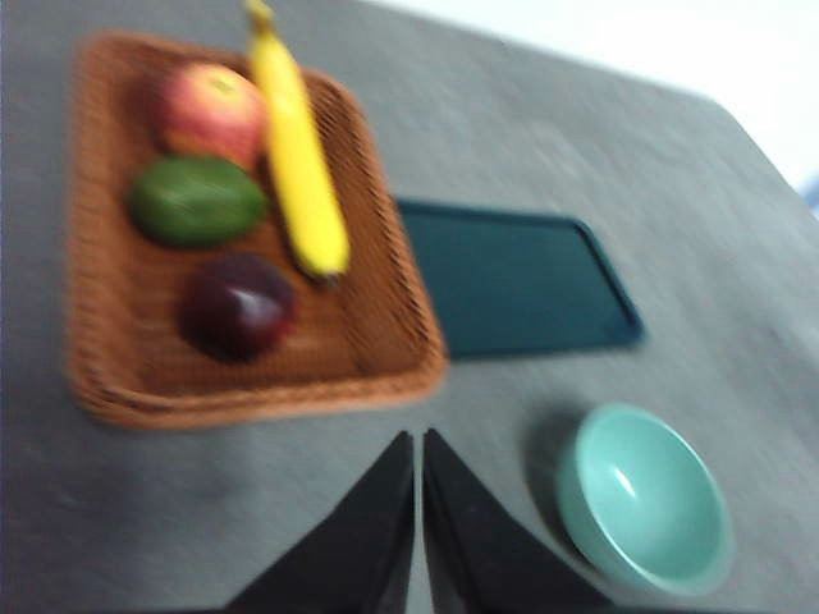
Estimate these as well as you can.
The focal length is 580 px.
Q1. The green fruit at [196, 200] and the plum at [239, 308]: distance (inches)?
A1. Approx. 3.3 inches

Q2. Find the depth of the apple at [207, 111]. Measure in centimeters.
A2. Approx. 36.8 centimeters

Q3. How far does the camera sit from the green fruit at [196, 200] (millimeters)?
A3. Approx. 343 millimeters

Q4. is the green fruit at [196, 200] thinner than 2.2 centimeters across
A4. Nope

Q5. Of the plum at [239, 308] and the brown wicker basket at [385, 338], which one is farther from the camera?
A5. The brown wicker basket

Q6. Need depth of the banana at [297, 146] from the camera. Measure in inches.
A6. Approx. 16.1 inches

